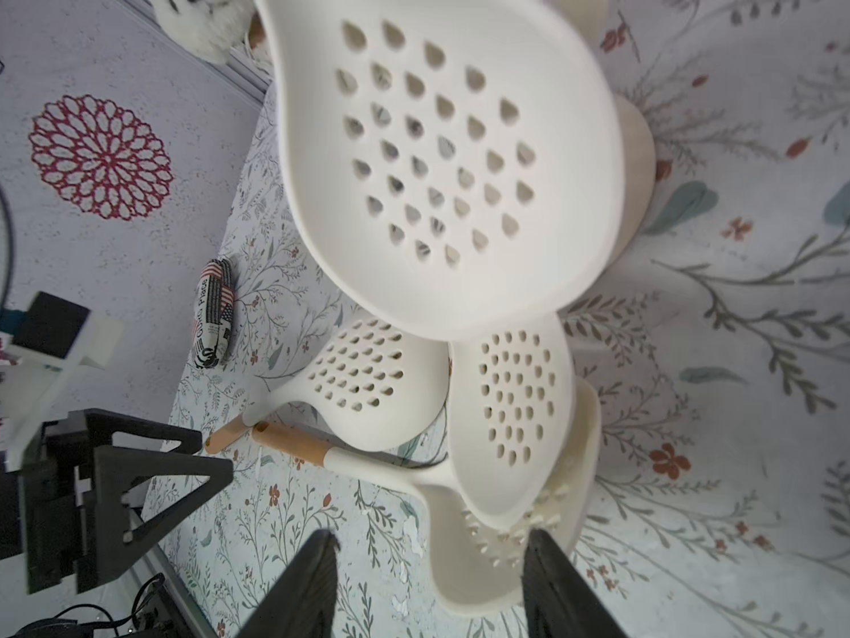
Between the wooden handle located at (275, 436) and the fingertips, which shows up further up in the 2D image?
the wooden handle located at (275, 436)
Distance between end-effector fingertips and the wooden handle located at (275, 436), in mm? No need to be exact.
302
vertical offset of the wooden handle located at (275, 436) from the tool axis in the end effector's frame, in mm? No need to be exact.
down 151
